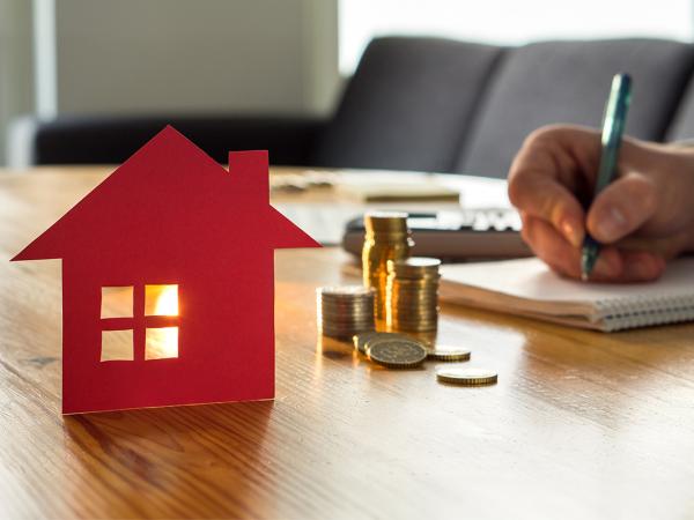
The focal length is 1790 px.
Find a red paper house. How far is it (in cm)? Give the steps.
Location: (170, 280)
Opposite edges: (128, 407), (209, 157)
Span in pixels = sqrt((209 - 128)^2 + (407 - 157)^2) = 263 px
True span: about 10.5 cm
Depth = focal length * true span / span in pixels = 1790 * 10.5 / 263 = 71.5 cm
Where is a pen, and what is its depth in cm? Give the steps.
Location: (606, 157)
Opposite edges: (585, 280), (625, 74)
Span in pixels = sqrt((625 - 585)^2 + (280 - 74)^2) = 210 px
True span: about 11.5 cm
Depth = focal length * true span / span in pixels = 1790 * 11.5 / 210 = 98.0 cm
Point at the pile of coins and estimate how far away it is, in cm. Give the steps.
Location: (383, 250)
Opposite edges: (376, 317), (390, 212)
Span in pixels = sqrt((390 - 376)^2 + (317 - 212)^2) = 106 px
True span: about 5.2 cm
Depth = focal length * true span / span in pixels = 1790 * 5.2 / 106 = 87.8 cm
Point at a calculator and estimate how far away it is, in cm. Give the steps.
Location: (453, 234)
Opposite edges: (342, 236), (518, 234)
Span in pixels = sqrt((518 - 342)^2 + (236 - 234)^2) = 176 px
True span: about 10.3 cm
Depth = focal length * true span / span in pixels = 1790 * 10.3 / 176 = 104.8 cm
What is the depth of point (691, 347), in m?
0.831
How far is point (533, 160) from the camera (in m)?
0.978
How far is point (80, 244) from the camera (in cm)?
70.7
